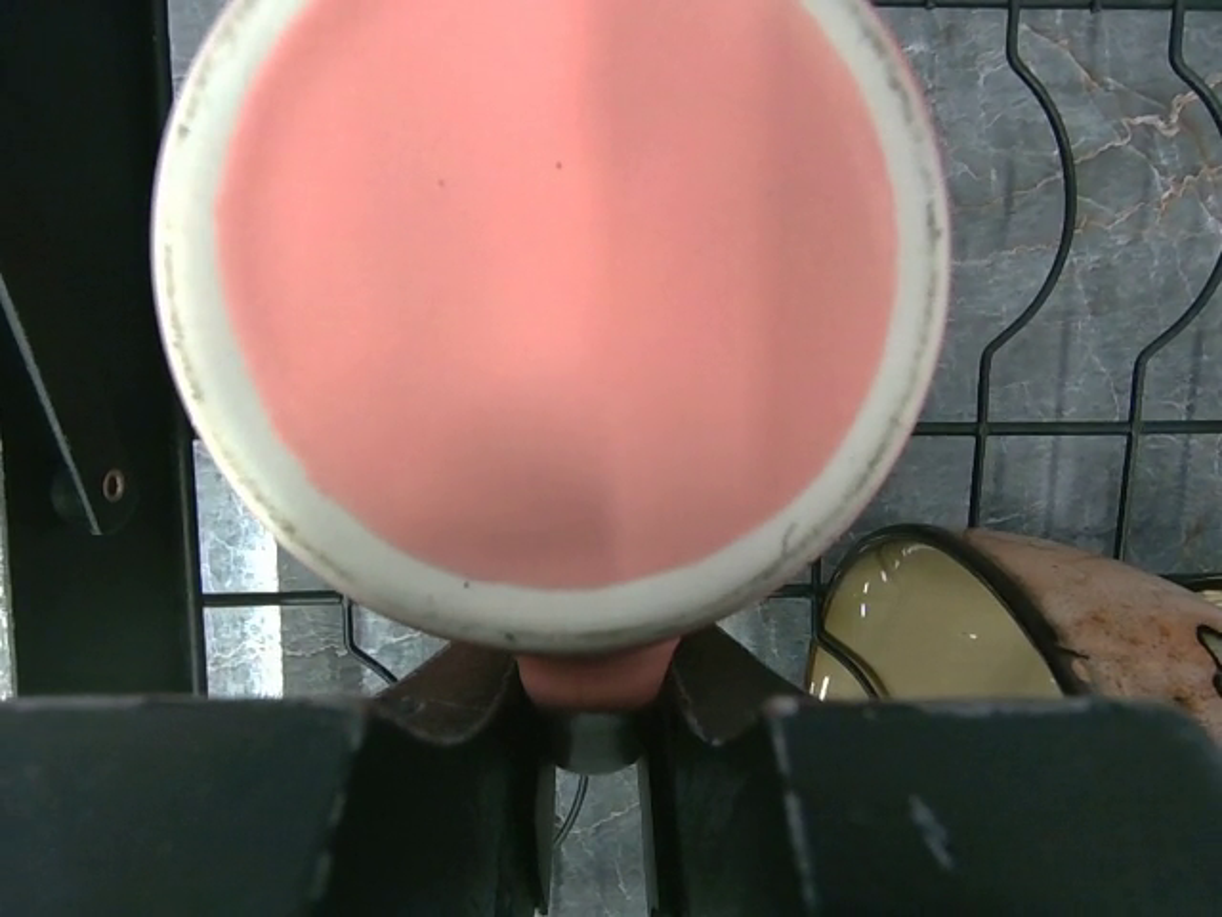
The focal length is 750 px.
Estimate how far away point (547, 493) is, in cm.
5.7
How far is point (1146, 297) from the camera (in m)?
0.19
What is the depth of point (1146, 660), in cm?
8.5
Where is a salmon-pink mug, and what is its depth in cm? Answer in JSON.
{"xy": [554, 295], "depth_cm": 5.8}
